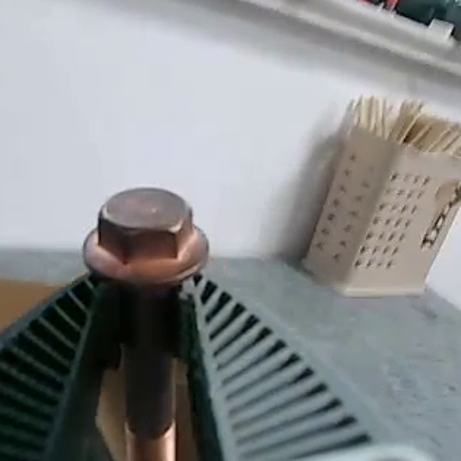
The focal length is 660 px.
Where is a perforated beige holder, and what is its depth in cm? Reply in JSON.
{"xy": [397, 195], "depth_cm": 64.5}
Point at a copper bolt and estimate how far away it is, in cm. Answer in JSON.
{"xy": [147, 246], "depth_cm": 11.6}
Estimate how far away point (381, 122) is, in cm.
67.2
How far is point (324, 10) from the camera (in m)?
0.583
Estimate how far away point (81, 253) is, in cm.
57.0
